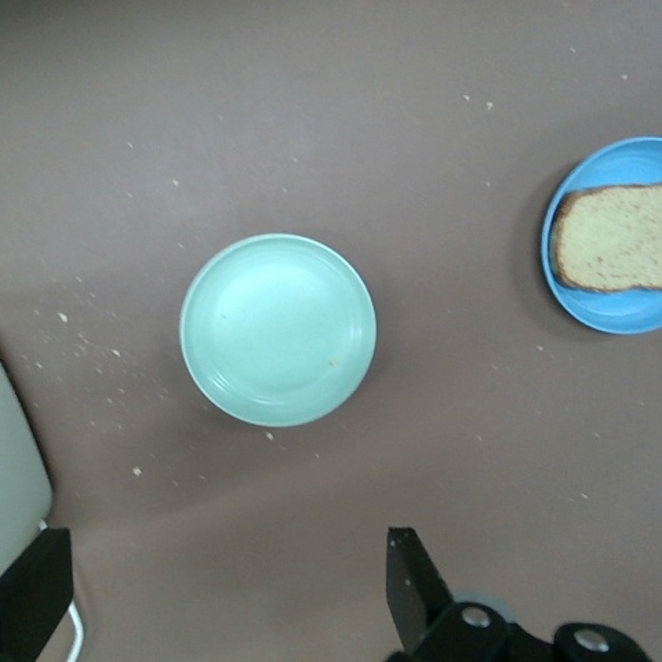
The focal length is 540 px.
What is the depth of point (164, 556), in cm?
61.0
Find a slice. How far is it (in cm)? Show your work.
Pixel: (617, 235)
Opposite edges: (621, 185), (624, 290)
Span in the image = √((624 - 621)² + (290 - 185)²) = 105 px
Actual span ≈ 10.7 cm
Depth = focal length · actual span / span in the image = 540 · 10.7 / 105 = 55.0 cm
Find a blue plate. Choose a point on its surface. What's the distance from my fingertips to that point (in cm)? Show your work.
Where the fingertips would meet: at (231, 539), depth ≈ 16.4 cm
Blue plate: at (648, 159), depth ≈ 54.7 cm
Ahead = object depth - fingertip depth = 54.7 - 16.4 = 38.3 cm
Right of the fingertips ≈ 40.7 cm
Down from the fingertips ≈ -24.6 cm
Distance = √(ahead² + right² + down²) = √(38.3² + 40.7² + (-24.6)²) = 61.1 cm
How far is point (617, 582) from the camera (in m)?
0.645
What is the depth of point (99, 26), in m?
0.504
